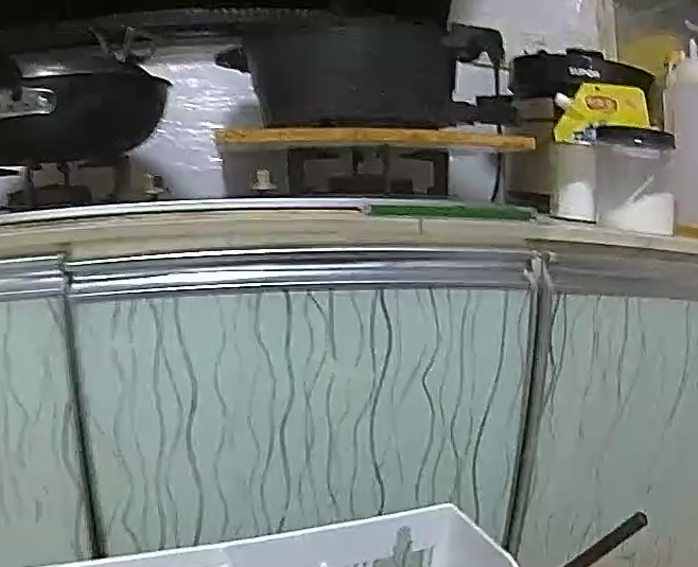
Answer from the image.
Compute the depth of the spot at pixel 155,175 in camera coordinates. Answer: Around 1.119 m.
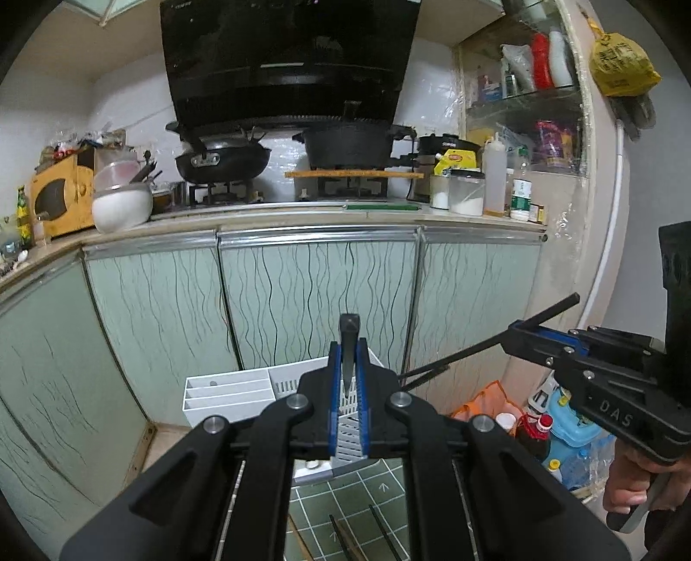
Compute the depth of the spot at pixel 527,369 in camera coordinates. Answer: Around 0.724 m.
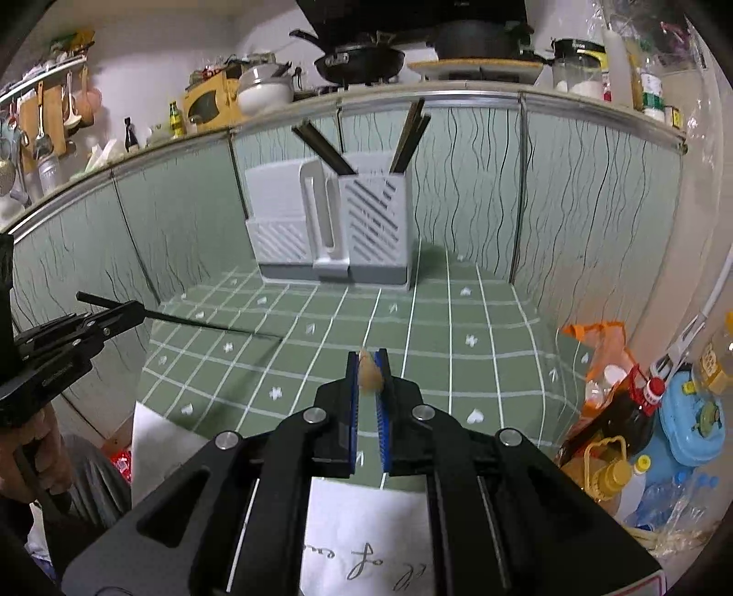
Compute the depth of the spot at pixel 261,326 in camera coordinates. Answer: Around 0.358 m.
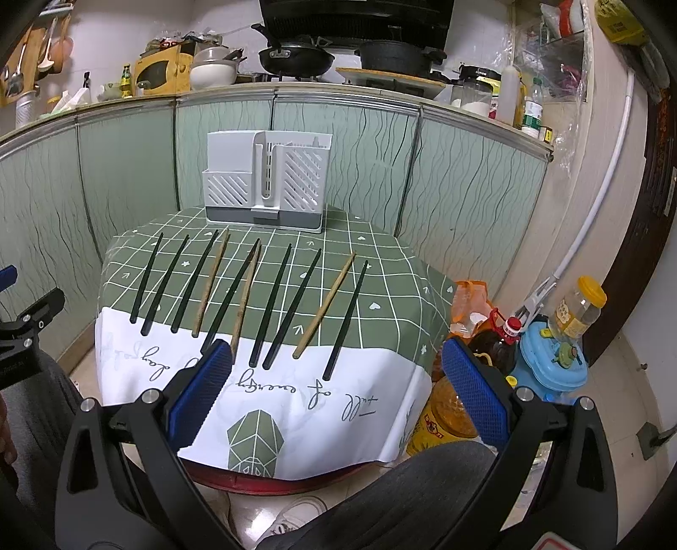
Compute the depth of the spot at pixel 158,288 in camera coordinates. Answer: Around 0.311 m.
